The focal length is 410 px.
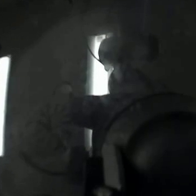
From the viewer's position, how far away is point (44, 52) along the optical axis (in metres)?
0.210

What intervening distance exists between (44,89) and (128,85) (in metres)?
0.042

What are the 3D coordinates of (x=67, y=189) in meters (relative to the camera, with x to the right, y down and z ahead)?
(-0.016, 0.047, 0.206)

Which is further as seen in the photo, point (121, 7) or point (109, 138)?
point (121, 7)

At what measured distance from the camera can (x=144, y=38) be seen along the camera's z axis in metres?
0.209

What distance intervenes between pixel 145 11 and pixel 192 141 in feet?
0.266

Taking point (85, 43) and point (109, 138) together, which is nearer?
point (109, 138)

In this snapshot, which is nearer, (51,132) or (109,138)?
(109,138)

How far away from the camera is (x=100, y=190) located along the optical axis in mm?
125

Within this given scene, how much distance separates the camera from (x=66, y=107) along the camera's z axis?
208 millimetres

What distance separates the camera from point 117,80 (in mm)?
208

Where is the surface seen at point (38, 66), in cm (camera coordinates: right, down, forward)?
(-3.0, -1.6, 20.9)

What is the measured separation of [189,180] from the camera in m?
0.155

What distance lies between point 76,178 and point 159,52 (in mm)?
77

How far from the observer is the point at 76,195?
206mm

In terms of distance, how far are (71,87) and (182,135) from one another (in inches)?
2.81

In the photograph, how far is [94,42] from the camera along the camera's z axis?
0.687 ft

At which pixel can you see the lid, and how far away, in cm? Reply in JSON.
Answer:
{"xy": [21, 75], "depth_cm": 20.9}
